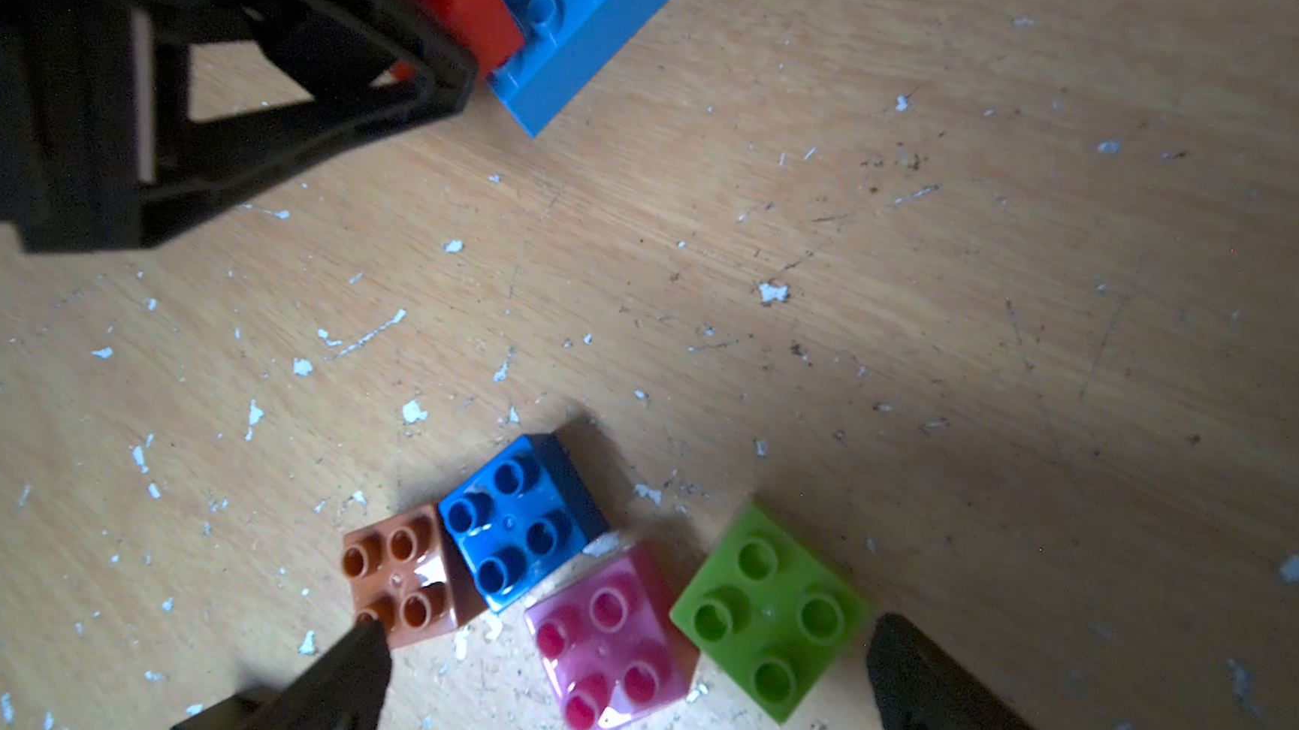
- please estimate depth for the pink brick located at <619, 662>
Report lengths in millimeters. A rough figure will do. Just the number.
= 118
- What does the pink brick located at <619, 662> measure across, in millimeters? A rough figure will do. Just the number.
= 33
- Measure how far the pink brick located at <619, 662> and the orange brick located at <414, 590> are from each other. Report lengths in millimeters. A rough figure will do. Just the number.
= 56
